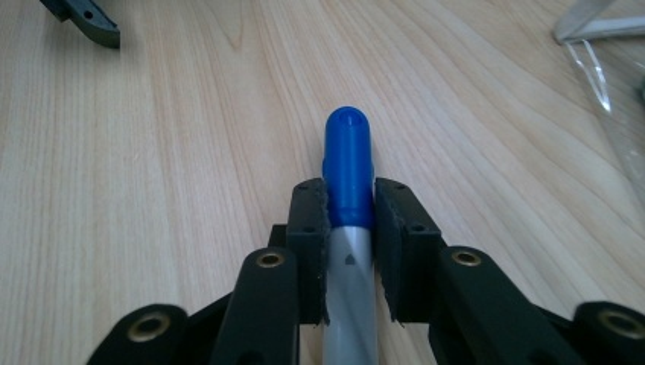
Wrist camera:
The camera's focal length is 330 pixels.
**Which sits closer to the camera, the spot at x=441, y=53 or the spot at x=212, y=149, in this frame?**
It looks like the spot at x=212, y=149 is nearer.

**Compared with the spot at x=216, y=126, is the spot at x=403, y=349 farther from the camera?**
No.

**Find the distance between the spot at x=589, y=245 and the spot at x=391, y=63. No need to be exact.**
Approximately 11 centimeters.

